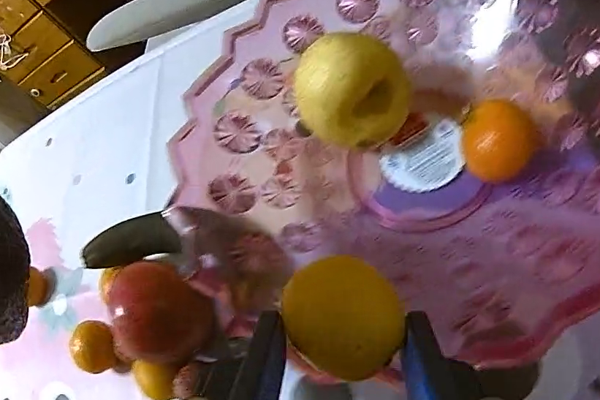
[request] If a gradient fades the image to black at its bottom edge, which of the red apple seen at (x=155, y=311) or the yellow apple seen at (x=352, y=88) would be dimmed more?
[reply] the red apple
[request] In image pixels, stepping by dx = x of the red apple seen at (x=155, y=311) minus x of the yellow apple seen at (x=352, y=88) moves you which way, left or right?
[reply] left
[request] Stretching a string straight from the camera to each, which of the round yellow-orange citrus fruit seen at (x=343, y=317) or the yellow apple seen at (x=352, y=88) needs less string?
[reply] the round yellow-orange citrus fruit
[request] If the camera were centred on the yellow apple seen at (x=352, y=88) and should pan to centre the dark green elongated fruit seen at (x=133, y=249), which pan direction would be an error, left or right?
[reply] right
[request] Suppose a light puff of air blows the dark green elongated fruit seen at (x=133, y=249) slightly toward the camera's right. Do the dark green elongated fruit seen at (x=133, y=249) and the round yellow-orange citrus fruit seen at (x=343, y=317) end up further apart or closer together?
[reply] closer together
[request] In standard image coordinates, where y grows downward, which of the dark green elongated fruit seen at (x=133, y=249) or the yellow apple seen at (x=352, y=88) has the smaller y value?
[reply] the yellow apple
